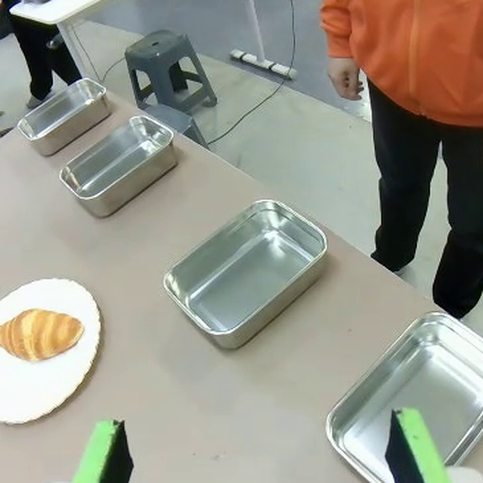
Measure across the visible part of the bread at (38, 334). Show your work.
Real span ~ 6.9 cm
Edges: (38, 308), (38, 360)
Span in the image = 360 - 308 = 52 px
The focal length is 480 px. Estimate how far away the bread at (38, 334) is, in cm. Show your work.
Depth = focal length * real span / span in the image = 480 * 6.9 / 52 = 63.7 cm
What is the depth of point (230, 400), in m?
0.530
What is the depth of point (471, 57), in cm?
64.5
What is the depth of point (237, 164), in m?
2.083
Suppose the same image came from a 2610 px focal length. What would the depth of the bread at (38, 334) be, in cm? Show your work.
Depth = focal length * real span / span in the image = 2610 * 6.9 / 52 = 346.3 cm
